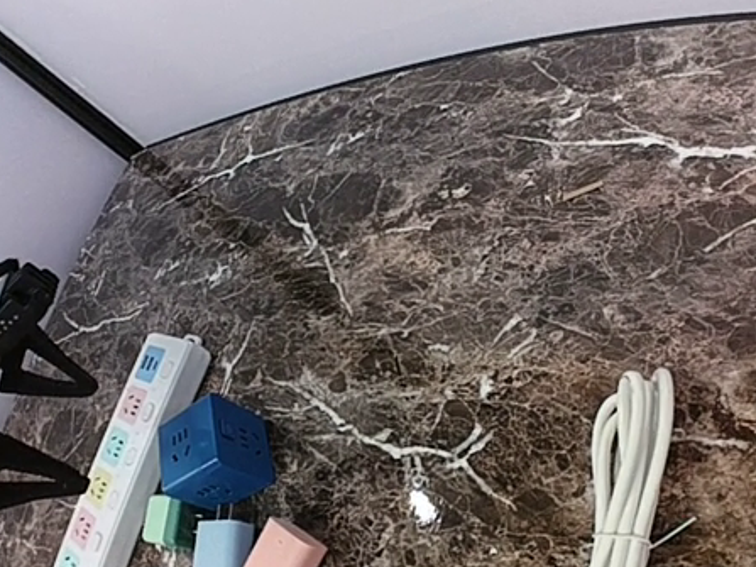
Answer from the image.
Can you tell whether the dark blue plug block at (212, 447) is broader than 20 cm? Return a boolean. False
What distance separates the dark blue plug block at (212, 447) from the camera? About 372 mm
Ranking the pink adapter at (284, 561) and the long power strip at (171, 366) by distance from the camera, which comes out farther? The long power strip
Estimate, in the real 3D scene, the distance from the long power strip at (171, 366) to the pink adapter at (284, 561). About 223 mm
